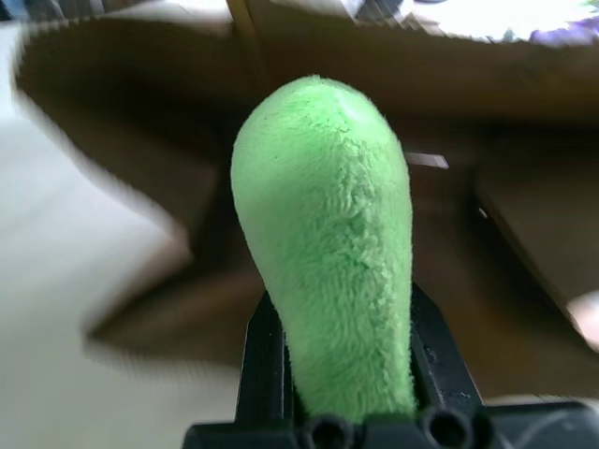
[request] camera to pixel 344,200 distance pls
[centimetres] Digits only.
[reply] 5.7
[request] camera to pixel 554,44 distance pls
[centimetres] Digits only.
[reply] 10.4
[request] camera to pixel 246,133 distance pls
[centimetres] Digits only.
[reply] 7.2
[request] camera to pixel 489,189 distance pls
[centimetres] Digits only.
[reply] 14.7
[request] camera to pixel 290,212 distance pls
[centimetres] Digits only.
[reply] 6.0
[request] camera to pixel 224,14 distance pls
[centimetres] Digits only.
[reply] 9.4
